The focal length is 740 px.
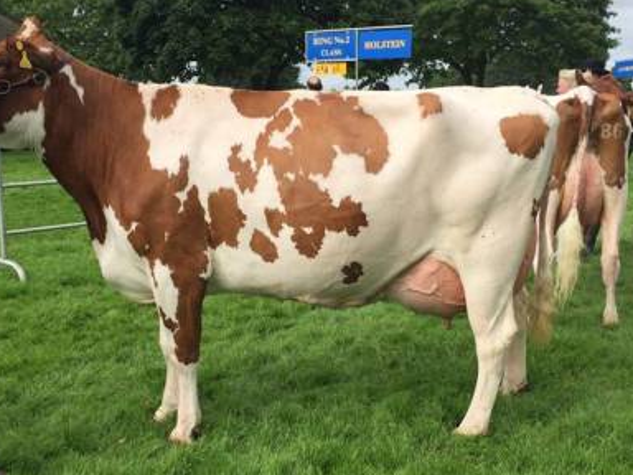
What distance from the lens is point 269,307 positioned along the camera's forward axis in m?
7.03

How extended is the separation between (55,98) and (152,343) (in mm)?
2467

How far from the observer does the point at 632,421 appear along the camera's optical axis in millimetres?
4237

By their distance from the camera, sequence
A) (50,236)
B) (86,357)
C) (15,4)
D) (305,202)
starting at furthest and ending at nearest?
(15,4)
(50,236)
(86,357)
(305,202)

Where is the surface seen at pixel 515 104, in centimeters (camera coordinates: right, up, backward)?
(107, 71, -409)

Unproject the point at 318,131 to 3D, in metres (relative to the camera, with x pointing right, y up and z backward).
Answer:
(0.01, 0.57, -4.03)

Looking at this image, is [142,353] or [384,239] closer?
[384,239]

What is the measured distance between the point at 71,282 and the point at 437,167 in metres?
5.28

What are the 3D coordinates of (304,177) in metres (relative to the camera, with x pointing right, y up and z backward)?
(-0.07, 0.32, -3.97)

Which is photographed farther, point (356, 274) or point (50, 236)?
point (50, 236)

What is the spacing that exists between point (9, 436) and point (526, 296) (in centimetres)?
334

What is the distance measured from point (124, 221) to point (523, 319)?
2.63 meters

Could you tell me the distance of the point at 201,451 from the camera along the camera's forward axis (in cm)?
398

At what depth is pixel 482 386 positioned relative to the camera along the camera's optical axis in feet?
13.7

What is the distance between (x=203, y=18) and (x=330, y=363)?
25.4m

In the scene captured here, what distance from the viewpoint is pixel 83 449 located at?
4.09 meters

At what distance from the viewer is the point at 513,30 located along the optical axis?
3830cm

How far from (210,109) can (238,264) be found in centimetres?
88

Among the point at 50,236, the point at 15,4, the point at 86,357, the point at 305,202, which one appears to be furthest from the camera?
the point at 15,4

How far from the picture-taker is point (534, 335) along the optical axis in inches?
190

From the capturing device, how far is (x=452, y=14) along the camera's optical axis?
3745cm

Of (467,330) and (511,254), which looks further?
(467,330)

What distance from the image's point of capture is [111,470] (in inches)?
148
